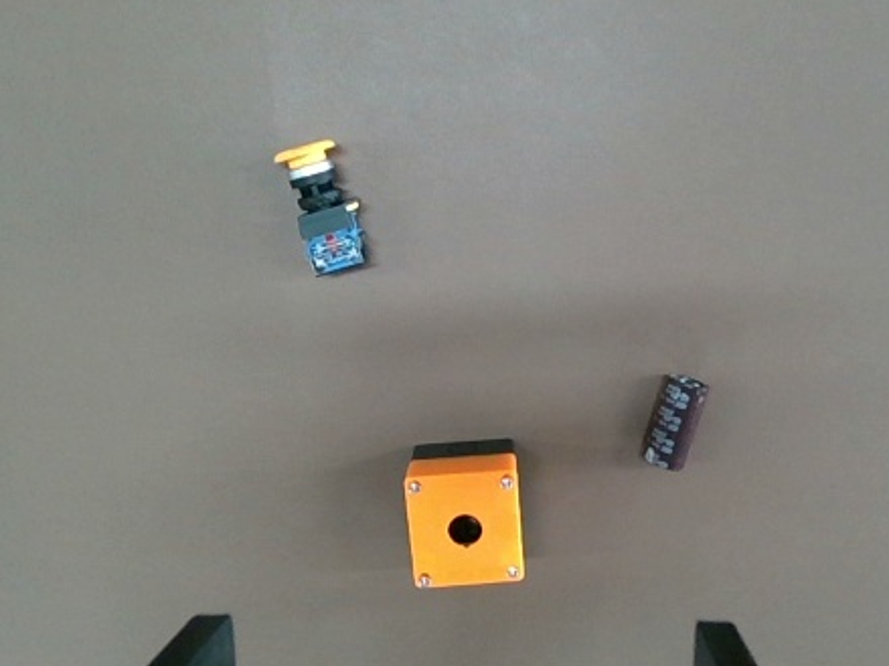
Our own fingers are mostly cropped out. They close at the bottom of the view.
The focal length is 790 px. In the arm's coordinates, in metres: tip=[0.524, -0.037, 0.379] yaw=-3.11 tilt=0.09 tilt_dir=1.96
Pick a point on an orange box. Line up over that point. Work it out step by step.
Orange box: at (462, 484)
Going straight down, the gripper lands at: (484, 334)
Offset right in the image ≈ -0.015 m
Offset up in the image ≈ -0.087 m
Image right, in the arm's axes = (cos(yaw), sin(yaw)) = (cos(-3.11), sin(-3.11)) = (-1.000, -0.032)
Image up, in the arm's axes = (-sin(yaw), cos(yaw)) = (0.032, -1.000)
Move = offset right × image right + offset up × image up = -0.015 × (-1.000, -0.032) + (-0.087) × (0.032, -1.000) = (0.012, 0.087) m
Target = tip + move = (0.524, -0.037) + (0.012, 0.087) = (0.536, 0.050) m
Distance to move = √(0.012² + 0.087²) = 0.088 m
Lined up to begin with (within 0.02 m)? 0.088 ≥ 0.02, so no
